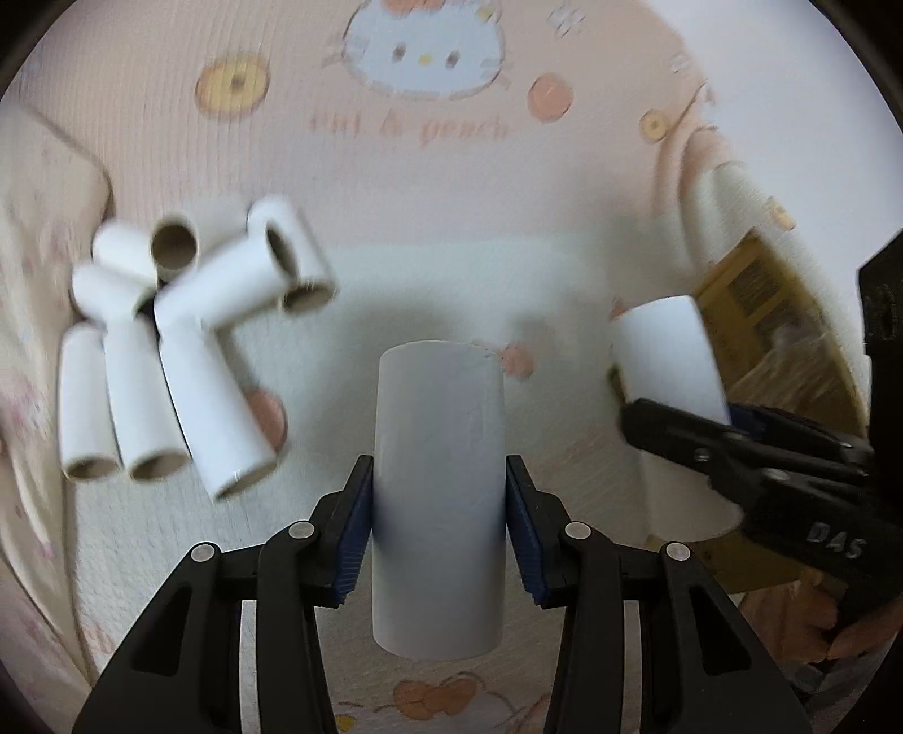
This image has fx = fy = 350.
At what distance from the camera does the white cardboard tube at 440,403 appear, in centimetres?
It's roughly 10.2 cm from the lens.

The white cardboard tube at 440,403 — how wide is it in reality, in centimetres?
4.0 cm, roughly.

